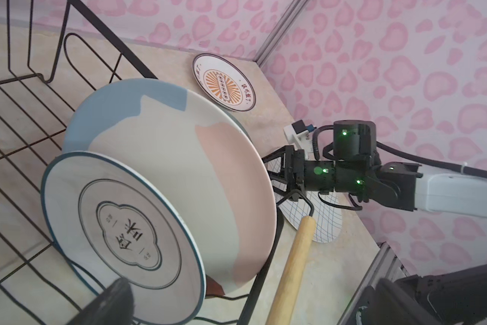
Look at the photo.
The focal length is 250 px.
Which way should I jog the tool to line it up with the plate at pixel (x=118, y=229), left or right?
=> left
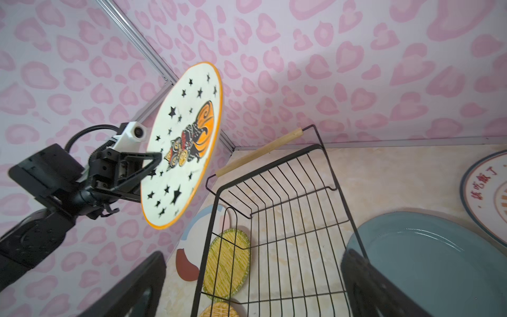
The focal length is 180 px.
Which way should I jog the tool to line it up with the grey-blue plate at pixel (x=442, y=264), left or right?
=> right
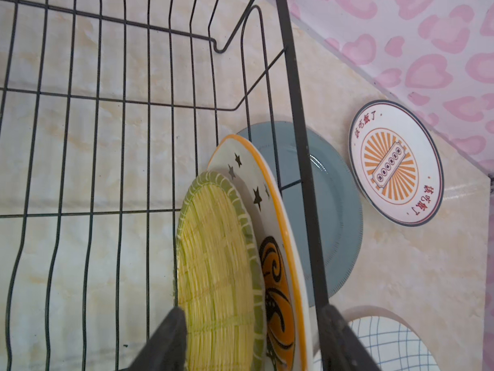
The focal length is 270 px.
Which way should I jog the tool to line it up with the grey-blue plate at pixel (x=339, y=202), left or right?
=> right
